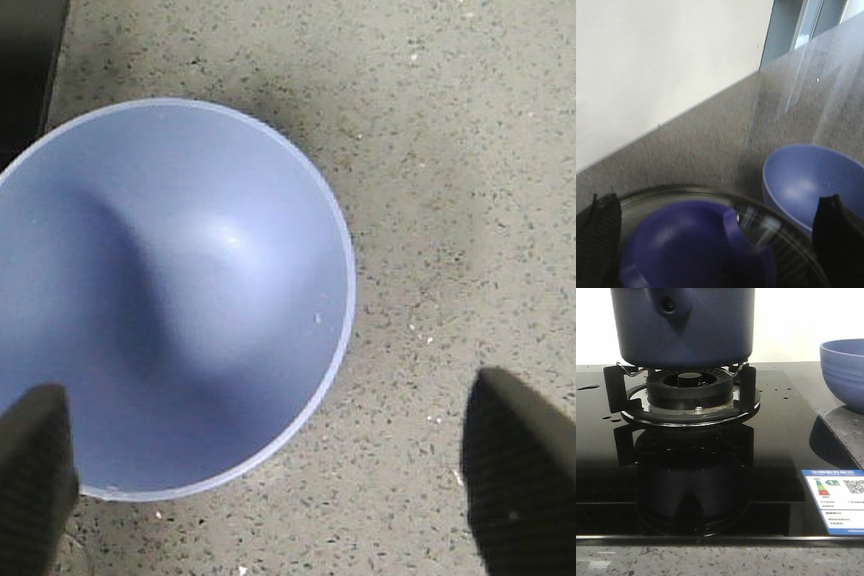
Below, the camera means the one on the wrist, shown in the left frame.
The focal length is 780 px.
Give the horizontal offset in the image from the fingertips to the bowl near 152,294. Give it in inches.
For the bowl near 152,294: 2.0 in to the left.
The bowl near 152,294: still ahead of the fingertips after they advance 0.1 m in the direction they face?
yes
